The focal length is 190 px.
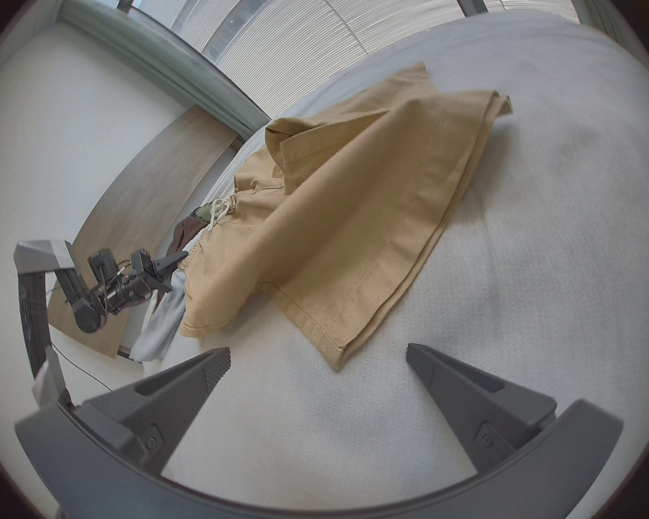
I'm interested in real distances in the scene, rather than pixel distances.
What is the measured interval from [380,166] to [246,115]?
53.18 inches

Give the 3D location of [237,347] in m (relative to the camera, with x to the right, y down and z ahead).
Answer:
(-0.082, 0.084, 0.161)

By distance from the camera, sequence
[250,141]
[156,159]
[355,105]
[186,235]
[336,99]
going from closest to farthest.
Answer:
[355,105]
[336,99]
[186,235]
[156,159]
[250,141]

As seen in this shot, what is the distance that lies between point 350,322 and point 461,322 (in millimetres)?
56

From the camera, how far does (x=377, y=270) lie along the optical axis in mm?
106

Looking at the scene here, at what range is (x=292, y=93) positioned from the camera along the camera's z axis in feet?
2.951

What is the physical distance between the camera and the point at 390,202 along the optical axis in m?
0.109

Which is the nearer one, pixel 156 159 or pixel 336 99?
pixel 336 99

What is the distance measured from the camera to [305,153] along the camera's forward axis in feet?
0.533

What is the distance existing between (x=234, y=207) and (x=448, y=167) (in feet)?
1.066

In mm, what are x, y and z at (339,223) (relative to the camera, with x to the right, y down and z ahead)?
(10, -23, 123)

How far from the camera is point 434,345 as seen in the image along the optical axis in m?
0.073

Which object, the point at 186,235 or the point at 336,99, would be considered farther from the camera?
the point at 186,235

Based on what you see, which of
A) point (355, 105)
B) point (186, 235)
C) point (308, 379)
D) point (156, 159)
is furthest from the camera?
point (156, 159)

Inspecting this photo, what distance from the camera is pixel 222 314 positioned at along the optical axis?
0.149 meters

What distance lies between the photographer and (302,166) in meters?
0.176

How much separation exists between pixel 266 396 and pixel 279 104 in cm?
140.0

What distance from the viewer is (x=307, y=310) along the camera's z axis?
0.128 meters

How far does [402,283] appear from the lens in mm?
96

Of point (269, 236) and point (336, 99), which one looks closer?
point (269, 236)

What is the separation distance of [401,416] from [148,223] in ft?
3.660

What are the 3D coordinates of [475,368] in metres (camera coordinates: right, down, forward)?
(0.055, 0.039, 0.052)

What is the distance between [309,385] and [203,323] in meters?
0.112
